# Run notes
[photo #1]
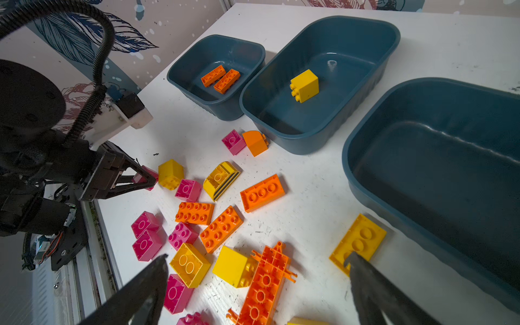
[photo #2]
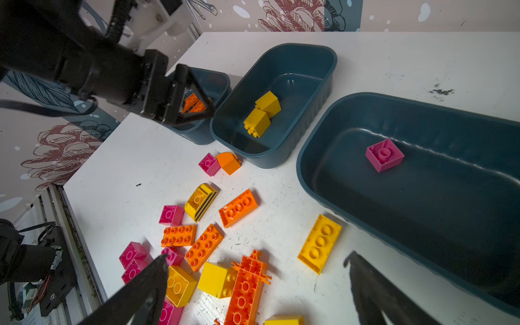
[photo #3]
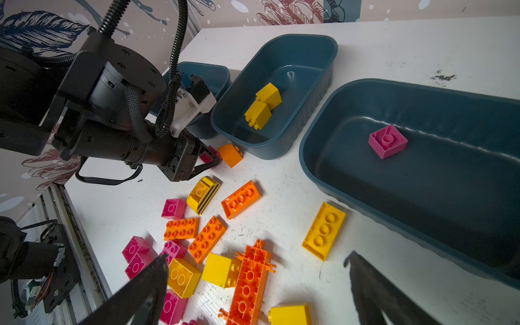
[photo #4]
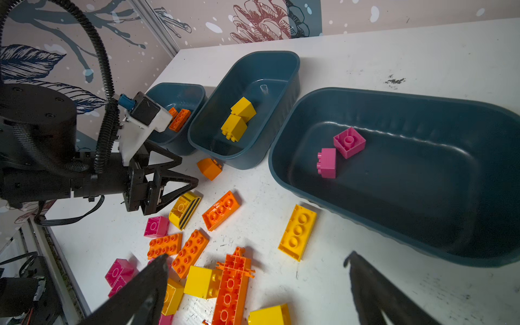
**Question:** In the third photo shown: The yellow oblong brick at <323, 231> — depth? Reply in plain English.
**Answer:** The image puts the yellow oblong brick at <323, 231> at a depth of 0.238 m.

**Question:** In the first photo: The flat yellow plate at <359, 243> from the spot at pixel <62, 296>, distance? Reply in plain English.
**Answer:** Measured in 3D, the distance from the flat yellow plate at <359, 243> to the spot at pixel <62, 296> is 0.486 m.

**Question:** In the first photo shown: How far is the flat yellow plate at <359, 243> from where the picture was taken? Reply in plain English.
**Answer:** Judging by eye, the flat yellow plate at <359, 243> is 0.207 m from the camera.

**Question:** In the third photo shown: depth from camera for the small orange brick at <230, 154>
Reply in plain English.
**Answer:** Seen from the camera, the small orange brick at <230, 154> lies at a depth of 0.333 m.

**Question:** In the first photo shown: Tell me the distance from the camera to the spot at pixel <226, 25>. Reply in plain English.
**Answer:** Looking through the camera, the spot at pixel <226, 25> is about 0.621 m away.

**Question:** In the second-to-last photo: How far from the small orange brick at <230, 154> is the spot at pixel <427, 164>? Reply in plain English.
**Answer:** Taking depth into account, the spot at pixel <427, 164> and the small orange brick at <230, 154> are 0.287 m apart.

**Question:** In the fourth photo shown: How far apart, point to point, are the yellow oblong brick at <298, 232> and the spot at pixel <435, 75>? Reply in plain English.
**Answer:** The segment joining the yellow oblong brick at <298, 232> and the spot at pixel <435, 75> has a length of 0.324 m.

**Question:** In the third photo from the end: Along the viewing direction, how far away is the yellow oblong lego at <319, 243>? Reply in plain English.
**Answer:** Along the camera's viewing axis, the yellow oblong lego at <319, 243> is 0.241 m out.

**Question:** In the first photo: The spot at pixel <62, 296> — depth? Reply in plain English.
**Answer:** The distance from the camera to the spot at pixel <62, 296> is 0.316 m.

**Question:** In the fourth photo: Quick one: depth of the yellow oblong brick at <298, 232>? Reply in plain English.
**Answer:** The yellow oblong brick at <298, 232> lies at roughly 0.252 m from the camera.

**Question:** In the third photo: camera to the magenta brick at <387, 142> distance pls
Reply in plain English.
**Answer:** The scene depth at the magenta brick at <387, 142> is 0.256 m.

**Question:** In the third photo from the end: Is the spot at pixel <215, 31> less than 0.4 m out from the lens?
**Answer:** no

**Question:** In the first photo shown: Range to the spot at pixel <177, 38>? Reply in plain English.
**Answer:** The range from the camera to the spot at pixel <177, 38> is 0.669 m.

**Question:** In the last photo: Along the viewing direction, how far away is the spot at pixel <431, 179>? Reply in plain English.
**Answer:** Judging by eye, the spot at pixel <431, 179> is 0.229 m from the camera.

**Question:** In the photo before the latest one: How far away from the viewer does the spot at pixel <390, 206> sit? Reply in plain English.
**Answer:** The camera is separated from the spot at pixel <390, 206> by 0.231 m.

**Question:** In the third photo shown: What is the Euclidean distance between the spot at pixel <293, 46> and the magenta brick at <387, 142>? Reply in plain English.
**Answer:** In the real scene, the spot at pixel <293, 46> and the magenta brick at <387, 142> are separated by 0.257 m, point to point.

